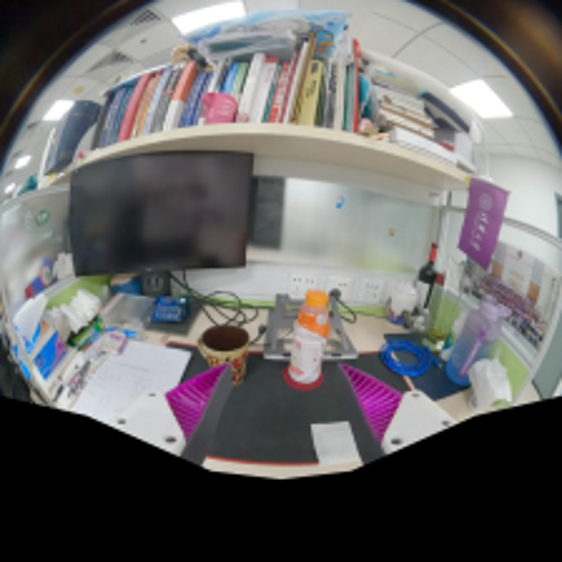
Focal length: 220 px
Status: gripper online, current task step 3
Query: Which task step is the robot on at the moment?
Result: Step 3.
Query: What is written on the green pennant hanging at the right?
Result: The pennant is purple, not green; its white writing is too blurry to read.
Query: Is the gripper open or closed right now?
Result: It's open.
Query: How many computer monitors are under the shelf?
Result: Just one.
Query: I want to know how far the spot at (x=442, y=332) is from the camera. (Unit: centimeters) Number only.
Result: 50.4
